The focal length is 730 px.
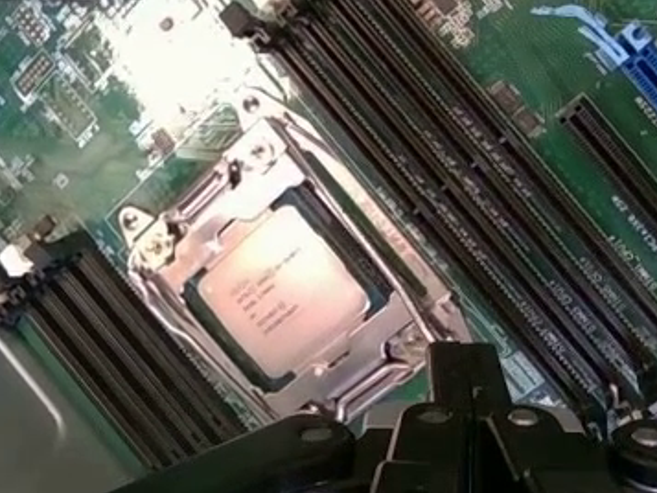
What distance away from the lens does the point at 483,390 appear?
0.422ft

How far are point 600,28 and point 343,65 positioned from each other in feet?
0.223

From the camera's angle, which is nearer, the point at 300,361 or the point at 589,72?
the point at 589,72

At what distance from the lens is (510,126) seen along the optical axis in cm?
18.5

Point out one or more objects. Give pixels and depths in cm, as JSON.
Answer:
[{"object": "cpu", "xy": [284, 278], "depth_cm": 21.1}]

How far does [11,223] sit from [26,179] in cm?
1.7

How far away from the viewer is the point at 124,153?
0.744 feet

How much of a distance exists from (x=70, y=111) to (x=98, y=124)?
10 millimetres

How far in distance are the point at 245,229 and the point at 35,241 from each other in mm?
64

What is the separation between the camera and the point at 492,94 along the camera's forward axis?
0.184 metres

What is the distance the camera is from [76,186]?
0.236 meters

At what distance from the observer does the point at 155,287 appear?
0.231m

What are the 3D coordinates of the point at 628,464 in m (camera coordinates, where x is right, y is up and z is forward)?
(0.041, -0.030, 0.097)

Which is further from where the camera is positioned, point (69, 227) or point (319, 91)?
point (69, 227)

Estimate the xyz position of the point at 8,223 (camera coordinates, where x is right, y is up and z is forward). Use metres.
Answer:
(-0.105, 0.008, 0.249)

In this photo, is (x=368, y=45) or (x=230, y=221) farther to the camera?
(x=230, y=221)

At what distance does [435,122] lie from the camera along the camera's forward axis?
18.7 cm

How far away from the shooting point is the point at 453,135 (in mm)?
186
